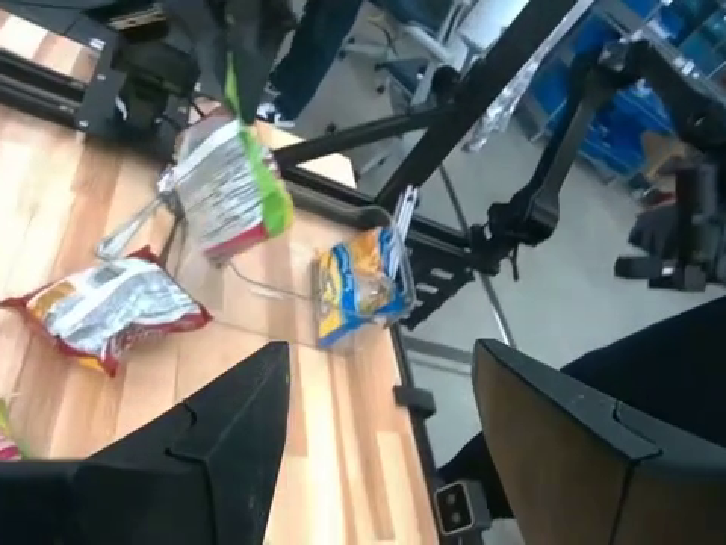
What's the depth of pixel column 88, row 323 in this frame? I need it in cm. 38.7 centimeters
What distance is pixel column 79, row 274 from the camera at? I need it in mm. 419 millimeters
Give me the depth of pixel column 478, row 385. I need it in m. 0.104 meters
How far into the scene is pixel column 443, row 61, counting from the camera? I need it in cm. 222.1 centimeters
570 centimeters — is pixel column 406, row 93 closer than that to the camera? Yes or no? Yes
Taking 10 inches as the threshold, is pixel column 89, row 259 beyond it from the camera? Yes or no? Yes
